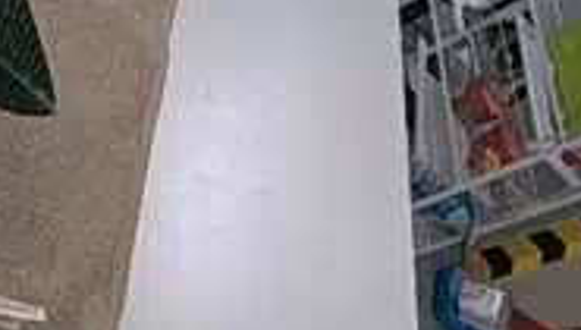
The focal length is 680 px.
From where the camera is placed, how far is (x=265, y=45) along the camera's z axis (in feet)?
1.610

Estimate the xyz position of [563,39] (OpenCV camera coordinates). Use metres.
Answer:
(0.687, -0.313, 1.735)

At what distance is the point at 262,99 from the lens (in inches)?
18.21

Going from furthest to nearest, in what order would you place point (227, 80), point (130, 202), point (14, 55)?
point (227, 80) → point (130, 202) → point (14, 55)

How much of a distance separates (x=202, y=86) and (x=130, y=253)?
0.426 ft

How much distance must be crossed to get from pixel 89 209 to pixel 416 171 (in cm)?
166.1

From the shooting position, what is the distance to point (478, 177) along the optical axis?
1.683 metres

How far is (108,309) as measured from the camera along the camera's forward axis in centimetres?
30.9

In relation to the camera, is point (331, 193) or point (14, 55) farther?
point (331, 193)

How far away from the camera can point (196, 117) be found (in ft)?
1.333

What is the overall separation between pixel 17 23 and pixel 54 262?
0.154 meters

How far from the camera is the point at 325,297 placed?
0.432m

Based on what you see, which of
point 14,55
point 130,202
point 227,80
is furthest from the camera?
point 227,80

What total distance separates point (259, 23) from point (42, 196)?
23.4cm

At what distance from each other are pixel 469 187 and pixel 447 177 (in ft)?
1.650

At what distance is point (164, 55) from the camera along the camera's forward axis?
406 millimetres

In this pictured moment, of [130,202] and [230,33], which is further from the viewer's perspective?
[230,33]

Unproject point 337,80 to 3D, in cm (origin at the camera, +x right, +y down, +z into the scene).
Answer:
(3.7, -6.5, 54.6)

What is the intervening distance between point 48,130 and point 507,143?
1.613 meters

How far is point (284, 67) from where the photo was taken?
497 mm

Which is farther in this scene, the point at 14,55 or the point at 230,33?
the point at 230,33

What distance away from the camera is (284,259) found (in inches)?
16.39

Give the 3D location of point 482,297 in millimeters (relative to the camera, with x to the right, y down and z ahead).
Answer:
(624, 430, 2171)
